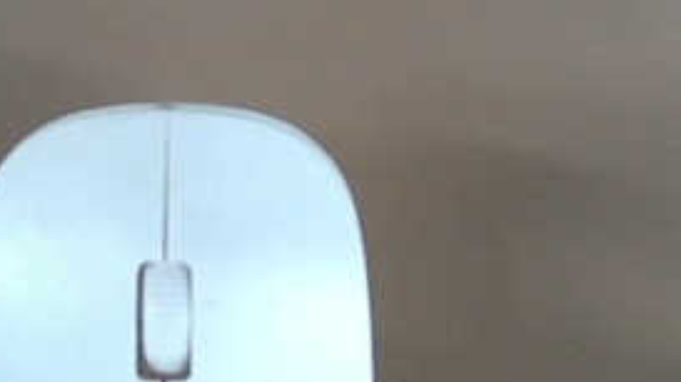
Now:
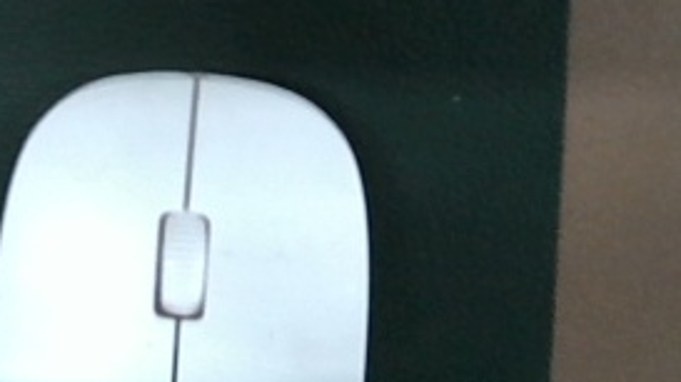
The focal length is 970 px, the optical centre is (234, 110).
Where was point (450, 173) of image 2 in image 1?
out of view
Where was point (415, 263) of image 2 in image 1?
out of view
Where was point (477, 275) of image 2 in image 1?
out of view
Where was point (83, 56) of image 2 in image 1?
out of view
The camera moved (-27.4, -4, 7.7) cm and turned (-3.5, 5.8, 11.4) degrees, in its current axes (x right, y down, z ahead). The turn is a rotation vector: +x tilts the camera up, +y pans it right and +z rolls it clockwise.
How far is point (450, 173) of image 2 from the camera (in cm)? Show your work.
Same point in image 1: out of view, so can't triangulate
Depth ~ 16.0 cm
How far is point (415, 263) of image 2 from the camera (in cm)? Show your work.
Same point in image 1: out of view, so can't triangulate
Depth ~ 16.3 cm
